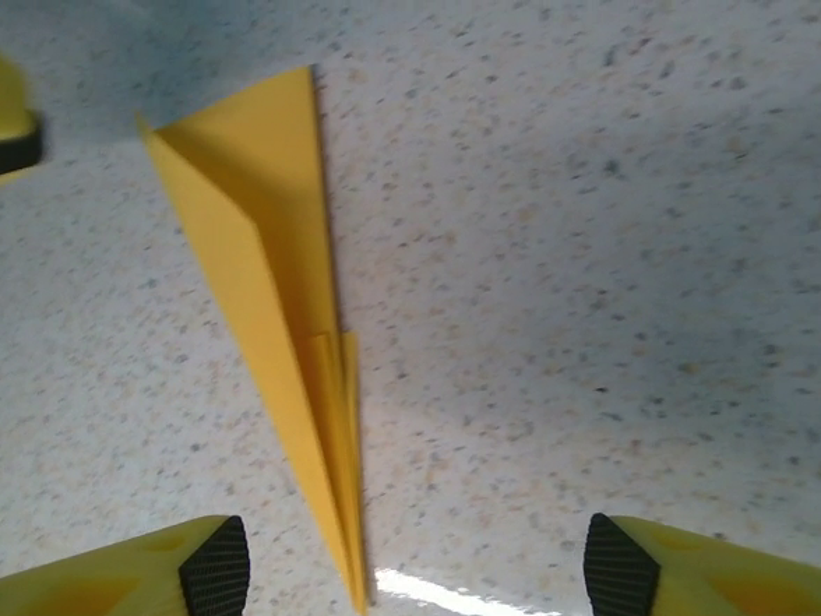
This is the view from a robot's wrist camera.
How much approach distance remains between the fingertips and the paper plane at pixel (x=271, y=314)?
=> 10.9 centimetres
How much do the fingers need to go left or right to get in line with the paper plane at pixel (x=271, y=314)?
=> left: 5.1 centimetres
